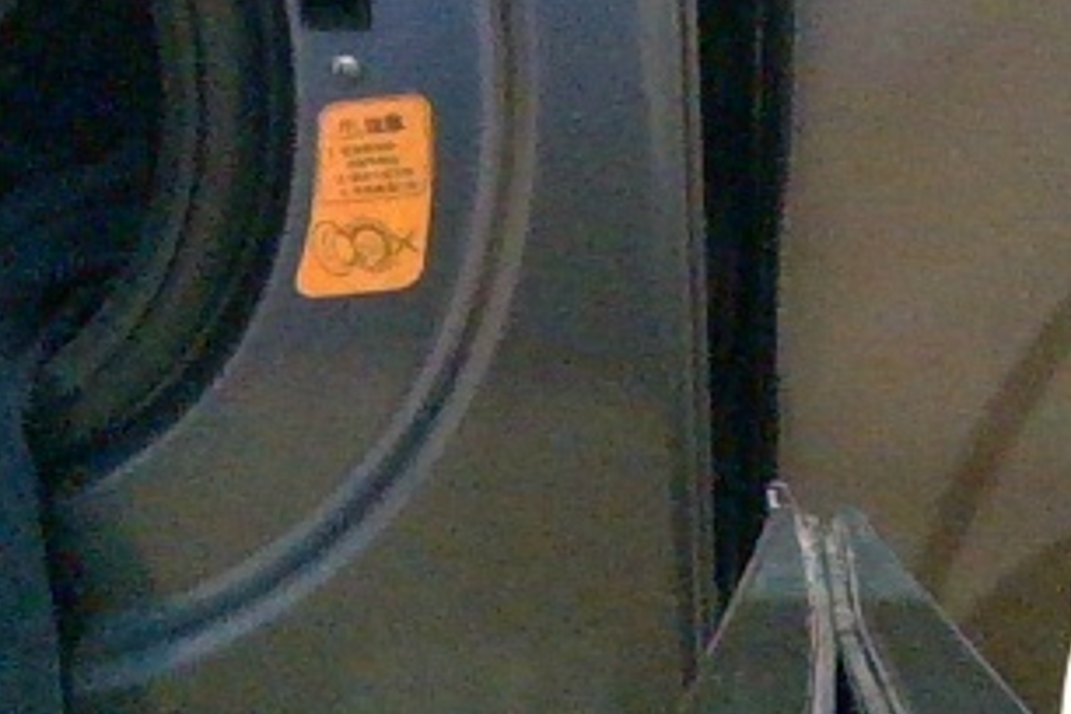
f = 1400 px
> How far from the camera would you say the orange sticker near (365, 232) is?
Estimated at 388 millimeters.
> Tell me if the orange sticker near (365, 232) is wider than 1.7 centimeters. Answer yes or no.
Yes.
